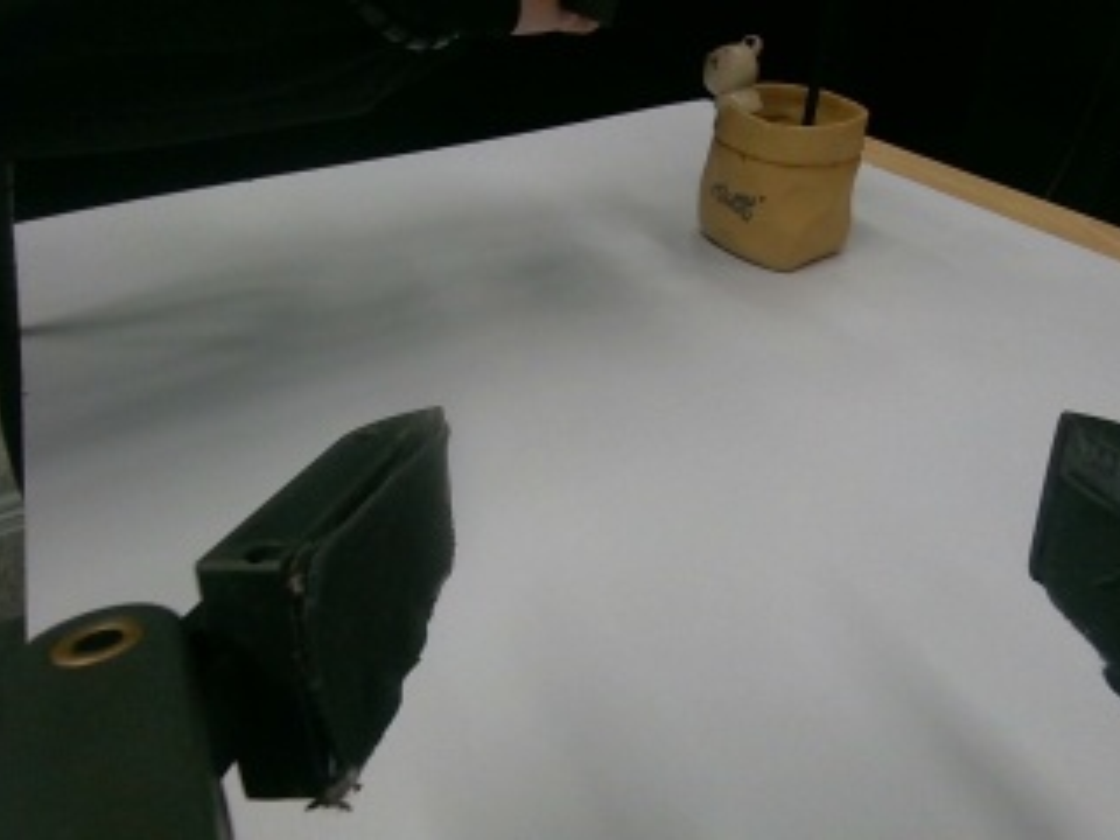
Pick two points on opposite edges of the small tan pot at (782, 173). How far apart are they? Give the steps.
True size: about 9.9 cm
Edge pixels: (777, 271), (786, 85)
Apparent size = sqrt((786 - 777)^2 + (271 - 85)^2) = 186 px
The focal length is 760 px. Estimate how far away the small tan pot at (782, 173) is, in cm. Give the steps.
Depth = focal length * true size / apparent size = 760 * 9.9 / 186 = 40.5 cm
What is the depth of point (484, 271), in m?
0.399
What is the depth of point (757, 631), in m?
0.222
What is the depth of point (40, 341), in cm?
34.1
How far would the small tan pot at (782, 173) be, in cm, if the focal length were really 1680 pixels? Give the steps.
Depth = focal length * true size / apparent size = 1680 * 9.9 / 186 = 89.4 cm
